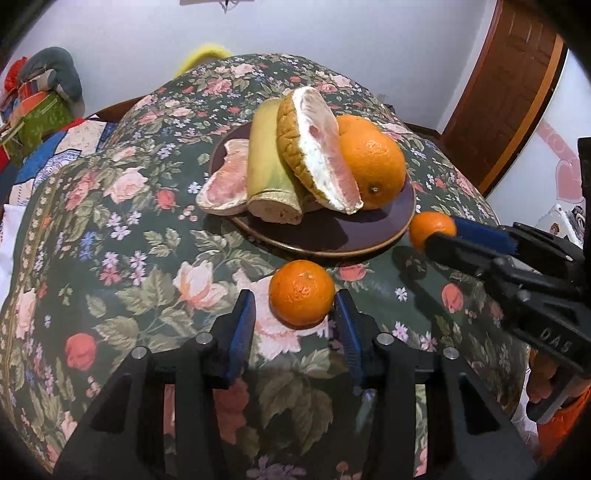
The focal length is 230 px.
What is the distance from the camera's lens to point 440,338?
122 millimetres

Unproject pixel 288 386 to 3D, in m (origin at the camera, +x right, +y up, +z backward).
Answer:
(-0.004, -0.076, -0.099)

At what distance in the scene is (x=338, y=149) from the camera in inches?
5.34

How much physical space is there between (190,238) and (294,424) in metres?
0.14

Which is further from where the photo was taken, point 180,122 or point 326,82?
point 326,82

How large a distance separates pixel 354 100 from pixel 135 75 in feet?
4.29

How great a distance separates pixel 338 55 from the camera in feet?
3.63

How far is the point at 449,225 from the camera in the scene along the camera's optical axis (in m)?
0.12

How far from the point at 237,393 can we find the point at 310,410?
0.04 metres

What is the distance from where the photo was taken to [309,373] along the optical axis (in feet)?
0.34

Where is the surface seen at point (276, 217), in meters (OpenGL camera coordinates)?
(-0.011, 0.012, -0.134)

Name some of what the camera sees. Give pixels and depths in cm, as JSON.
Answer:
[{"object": "fruit-laden plate", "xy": [332, 236], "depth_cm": 16.3}]

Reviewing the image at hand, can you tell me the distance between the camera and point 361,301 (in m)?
0.14

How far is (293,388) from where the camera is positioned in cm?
9.8

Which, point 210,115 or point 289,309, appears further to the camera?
point 210,115

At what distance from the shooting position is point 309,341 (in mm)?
118

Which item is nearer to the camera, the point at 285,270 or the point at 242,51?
the point at 285,270

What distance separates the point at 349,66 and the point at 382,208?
154.7 cm
